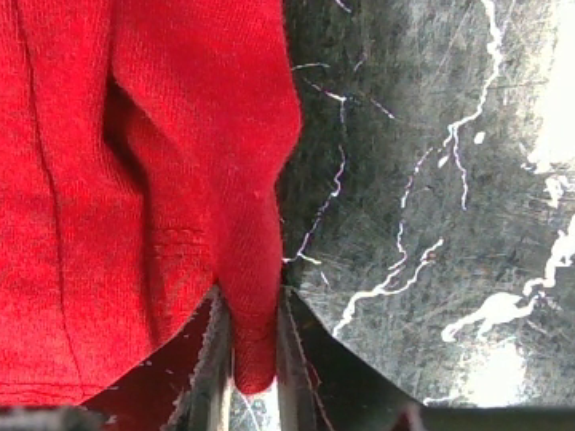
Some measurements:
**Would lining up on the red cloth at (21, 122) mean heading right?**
no

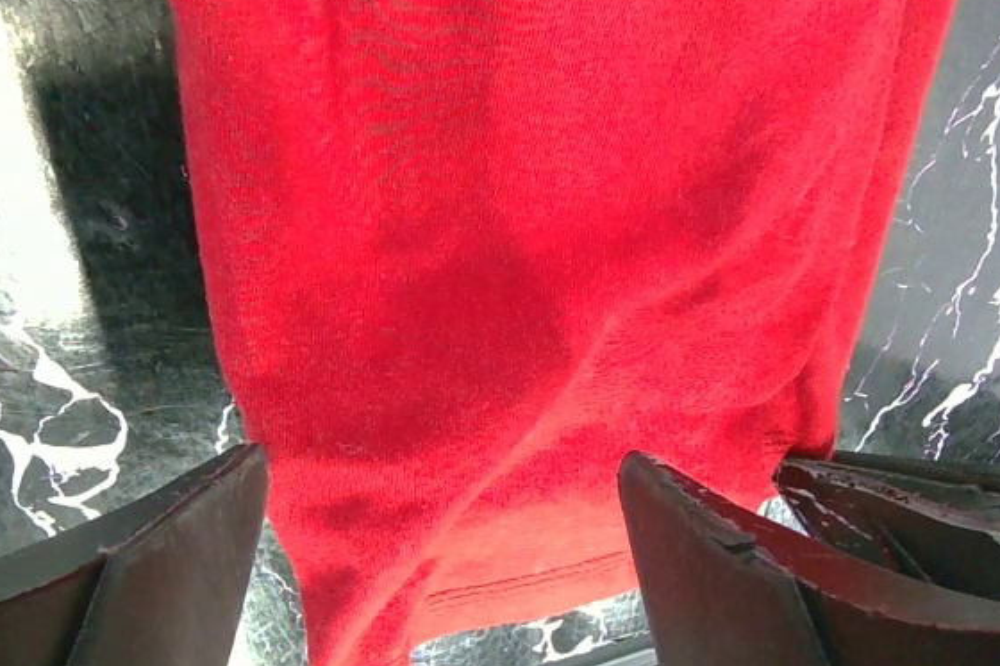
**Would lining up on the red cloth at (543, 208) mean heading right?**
yes

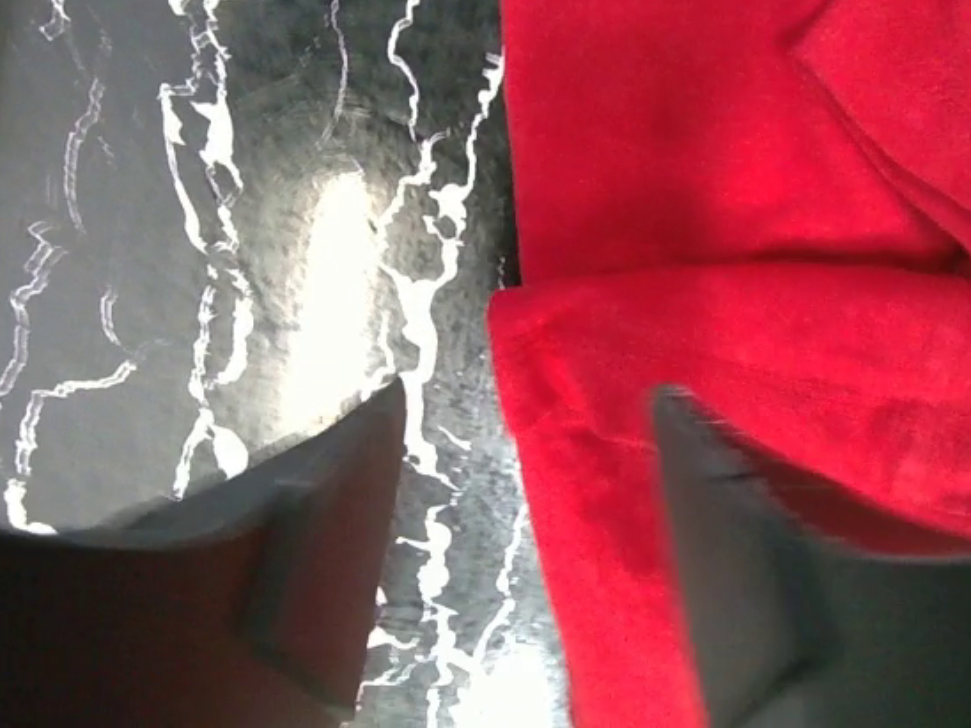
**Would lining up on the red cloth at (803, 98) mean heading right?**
yes

